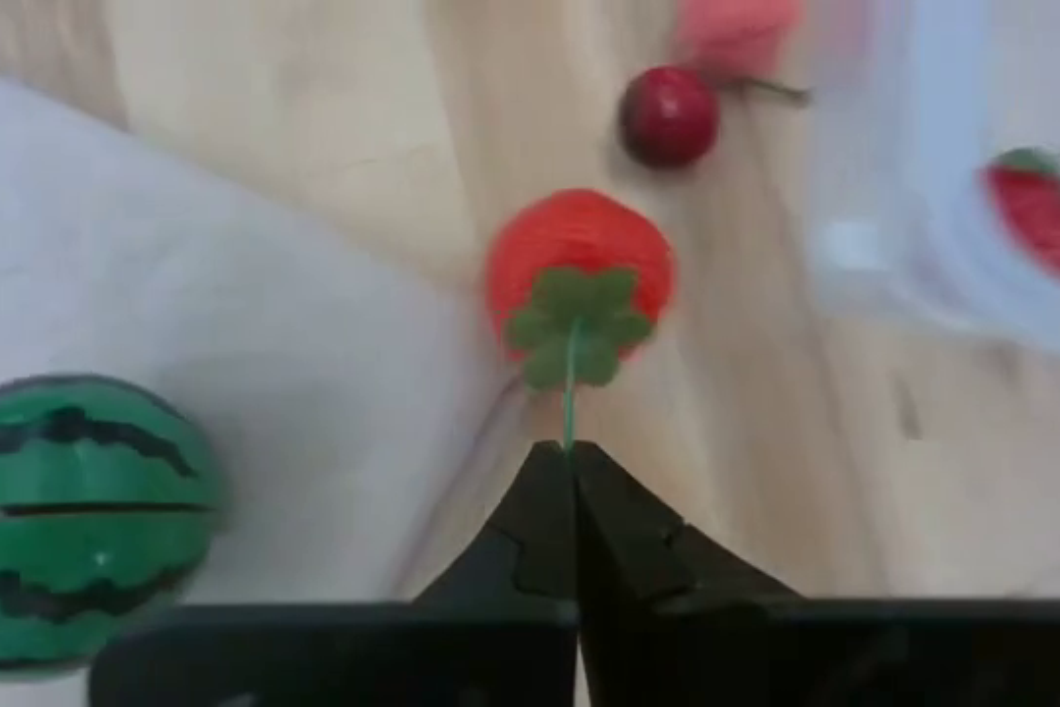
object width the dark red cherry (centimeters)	2.3
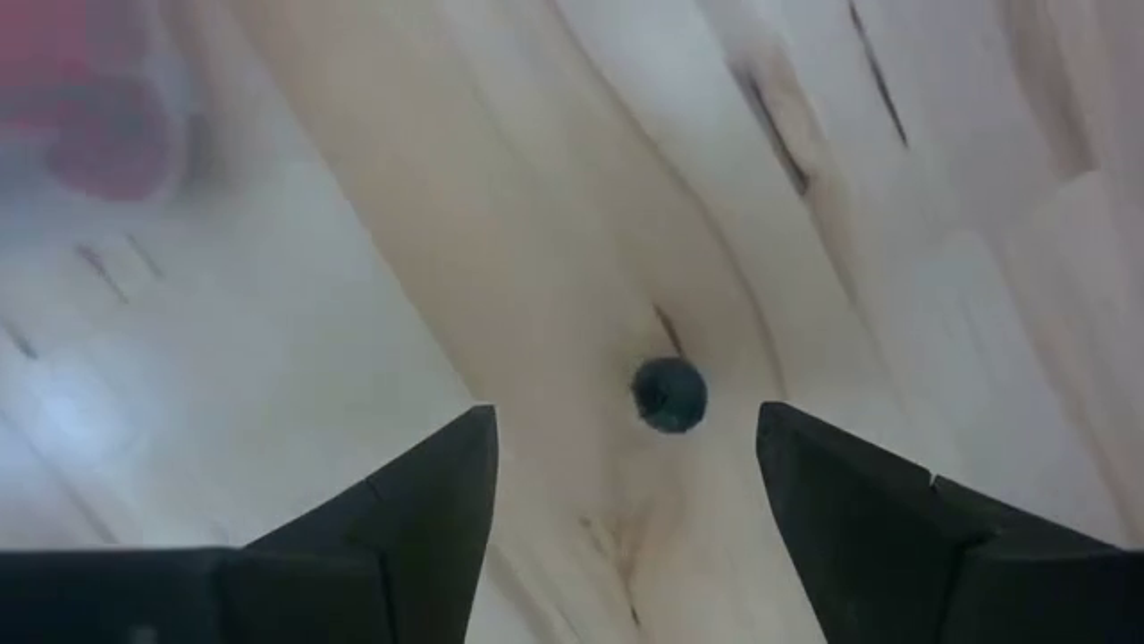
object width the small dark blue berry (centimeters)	1.5
